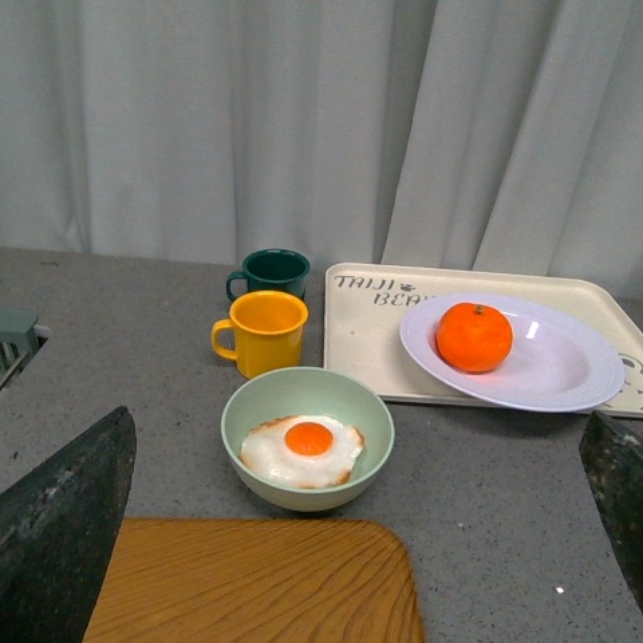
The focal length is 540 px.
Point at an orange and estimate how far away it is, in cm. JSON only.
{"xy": [473, 334], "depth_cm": 52.9}
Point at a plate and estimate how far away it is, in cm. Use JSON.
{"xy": [560, 369], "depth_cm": 58.1}
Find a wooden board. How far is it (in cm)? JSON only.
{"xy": [188, 579], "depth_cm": 34.5}
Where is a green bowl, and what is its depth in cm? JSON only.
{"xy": [300, 389], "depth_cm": 46.9}
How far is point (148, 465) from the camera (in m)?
0.44
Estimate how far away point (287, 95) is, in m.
0.62
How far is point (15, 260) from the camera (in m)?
0.74
